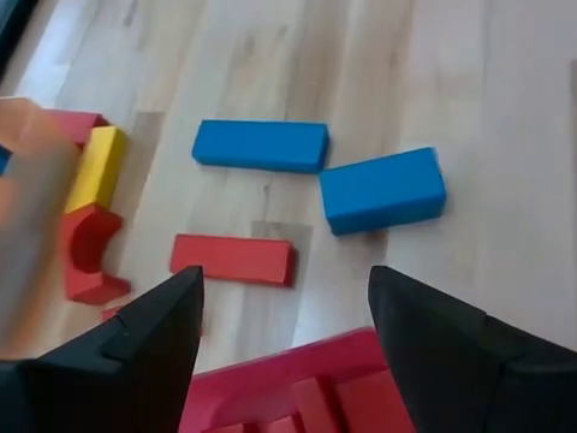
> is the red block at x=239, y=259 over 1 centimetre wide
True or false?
True.
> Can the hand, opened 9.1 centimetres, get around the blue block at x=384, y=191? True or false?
True.
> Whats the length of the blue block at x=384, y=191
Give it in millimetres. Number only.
60
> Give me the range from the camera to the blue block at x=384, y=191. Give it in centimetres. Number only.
19.9
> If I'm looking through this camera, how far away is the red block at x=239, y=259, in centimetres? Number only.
22.8
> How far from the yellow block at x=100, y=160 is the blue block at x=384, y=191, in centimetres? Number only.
20.7
